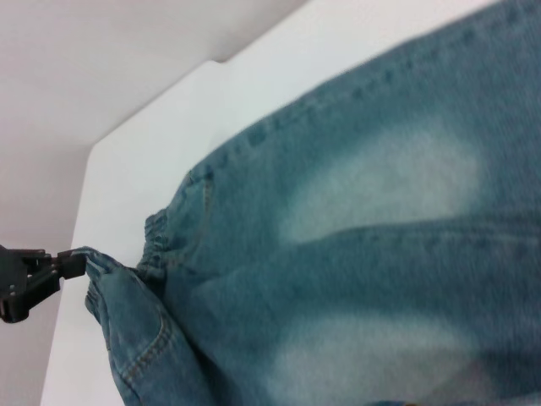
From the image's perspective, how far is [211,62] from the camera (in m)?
0.598

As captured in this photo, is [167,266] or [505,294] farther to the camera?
[167,266]

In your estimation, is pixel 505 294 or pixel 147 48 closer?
pixel 505 294

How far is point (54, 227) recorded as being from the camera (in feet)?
2.942

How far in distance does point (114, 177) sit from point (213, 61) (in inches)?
10.13

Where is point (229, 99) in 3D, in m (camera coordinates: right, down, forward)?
(-0.049, -0.112, 0.544)

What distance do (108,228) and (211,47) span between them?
300 mm

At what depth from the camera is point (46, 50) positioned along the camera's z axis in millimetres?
576

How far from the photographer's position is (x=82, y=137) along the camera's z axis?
2.711 ft

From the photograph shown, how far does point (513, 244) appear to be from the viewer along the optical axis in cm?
24.8

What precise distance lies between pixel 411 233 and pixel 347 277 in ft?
0.168

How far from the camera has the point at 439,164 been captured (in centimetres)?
31.4

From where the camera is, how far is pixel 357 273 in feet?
1.032

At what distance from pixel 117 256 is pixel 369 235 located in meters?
0.446

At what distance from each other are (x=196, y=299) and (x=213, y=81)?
259 millimetres

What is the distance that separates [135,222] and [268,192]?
281mm

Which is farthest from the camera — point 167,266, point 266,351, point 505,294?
point 167,266

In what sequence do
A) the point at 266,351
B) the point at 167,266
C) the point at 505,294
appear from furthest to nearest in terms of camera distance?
the point at 167,266 > the point at 266,351 > the point at 505,294

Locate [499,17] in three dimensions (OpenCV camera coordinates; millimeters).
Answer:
(133, -111, 307)

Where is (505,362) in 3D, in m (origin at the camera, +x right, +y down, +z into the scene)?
(0.111, 0.076, 0.250)

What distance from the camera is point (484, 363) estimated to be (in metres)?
0.258

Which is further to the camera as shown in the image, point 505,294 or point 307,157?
point 307,157

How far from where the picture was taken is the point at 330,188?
0.379 m
